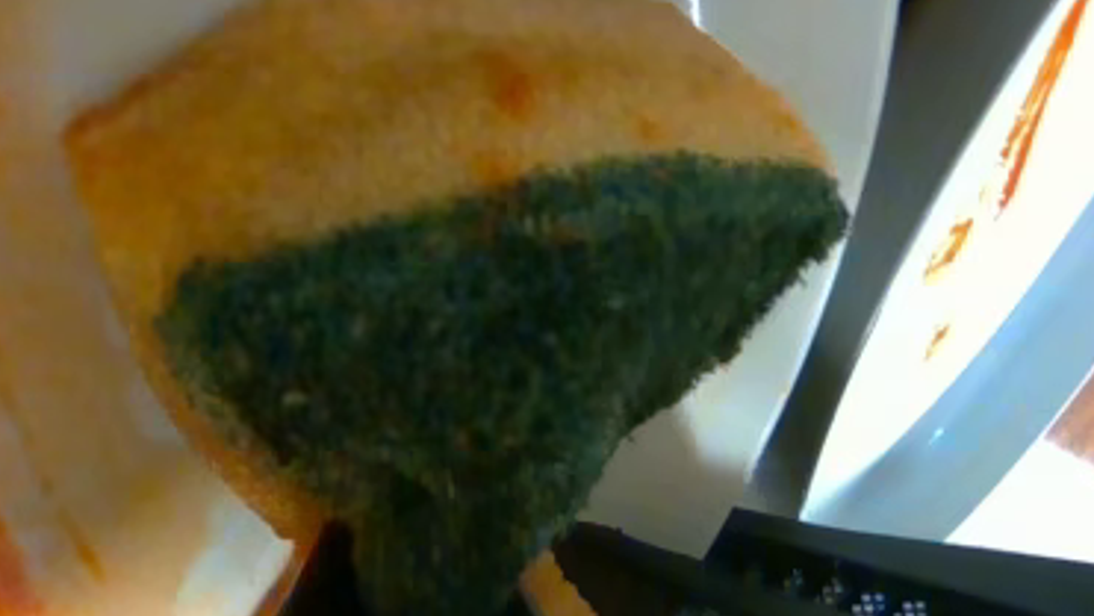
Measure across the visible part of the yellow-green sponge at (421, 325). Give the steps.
Actual size ≈ 5.6 cm
Opposite edges: (205, 455), (786, 106)
Apparent size = √((786 - 205)² + (455 - 106)²) = 678 px
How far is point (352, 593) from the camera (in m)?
0.07
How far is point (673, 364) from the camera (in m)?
0.08
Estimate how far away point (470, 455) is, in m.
0.07
